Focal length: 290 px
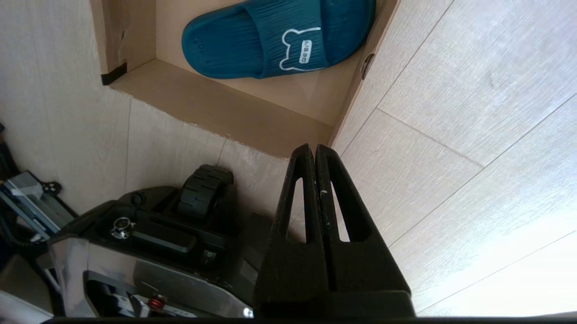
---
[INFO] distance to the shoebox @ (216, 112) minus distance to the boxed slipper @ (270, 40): 7.5 cm
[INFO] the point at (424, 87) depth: 40.9 cm
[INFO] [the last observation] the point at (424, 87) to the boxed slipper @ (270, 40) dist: 22.4 cm
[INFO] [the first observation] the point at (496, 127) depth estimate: 41.4 cm
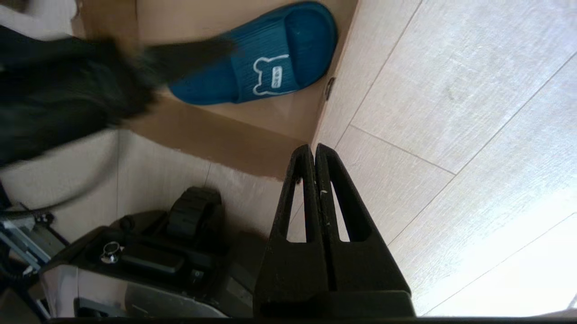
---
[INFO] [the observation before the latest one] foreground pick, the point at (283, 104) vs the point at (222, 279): The point at (222, 279)
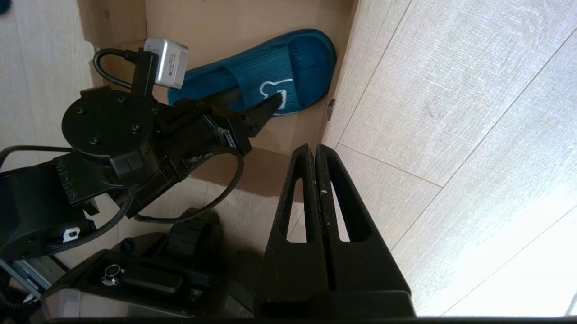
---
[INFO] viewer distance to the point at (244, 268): 58.2 cm
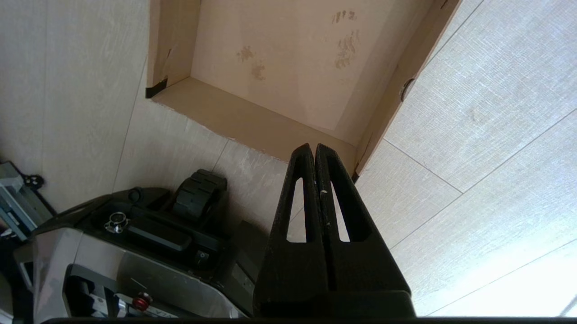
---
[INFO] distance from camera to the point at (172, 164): 64.7 cm
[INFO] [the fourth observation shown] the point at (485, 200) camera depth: 49.5 cm
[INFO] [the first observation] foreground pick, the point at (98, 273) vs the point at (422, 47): The point at (422, 47)
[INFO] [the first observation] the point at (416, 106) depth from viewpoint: 42.7 cm
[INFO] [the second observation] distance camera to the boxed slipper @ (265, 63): 38.3 cm
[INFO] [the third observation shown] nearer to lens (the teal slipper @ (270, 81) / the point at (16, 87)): The teal slipper @ (270, 81)
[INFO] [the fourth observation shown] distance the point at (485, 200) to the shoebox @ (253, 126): 41.1 cm
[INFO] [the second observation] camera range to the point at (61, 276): 44.9 cm
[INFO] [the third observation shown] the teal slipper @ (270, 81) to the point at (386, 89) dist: 17.4 cm
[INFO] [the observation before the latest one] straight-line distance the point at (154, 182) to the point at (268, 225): 39.2 cm
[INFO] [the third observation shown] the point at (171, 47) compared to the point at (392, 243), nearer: The point at (171, 47)
